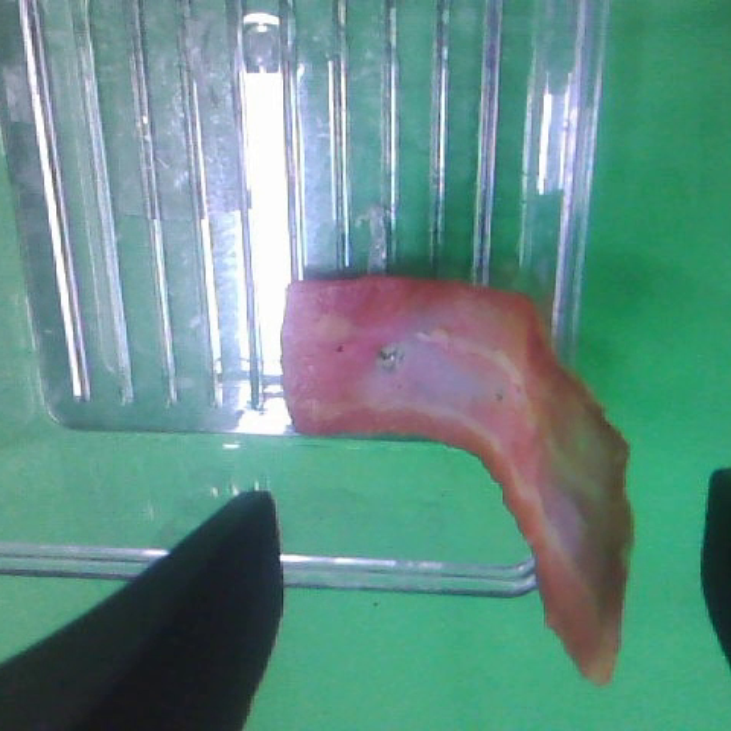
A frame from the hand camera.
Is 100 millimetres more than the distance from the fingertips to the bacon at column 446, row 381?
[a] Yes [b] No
[a] Yes
